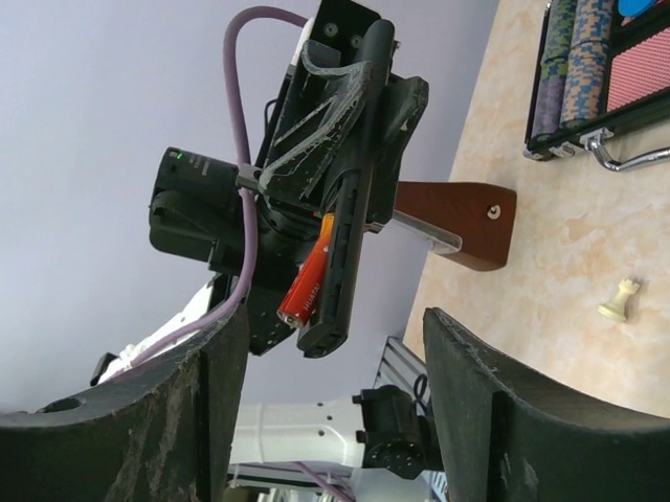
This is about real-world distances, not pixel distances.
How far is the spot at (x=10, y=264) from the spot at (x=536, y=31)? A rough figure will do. Straight line: 0.84 metres.
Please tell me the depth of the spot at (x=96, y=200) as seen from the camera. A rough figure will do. About 0.70 metres from the camera.
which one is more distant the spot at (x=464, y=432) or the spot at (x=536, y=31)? The spot at (x=536, y=31) is deeper.
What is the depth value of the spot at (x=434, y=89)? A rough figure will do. Depth: 0.81 metres.
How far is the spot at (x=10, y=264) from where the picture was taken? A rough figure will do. Close to 0.69 metres.
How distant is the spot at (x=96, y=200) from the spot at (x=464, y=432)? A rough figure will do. 0.73 metres
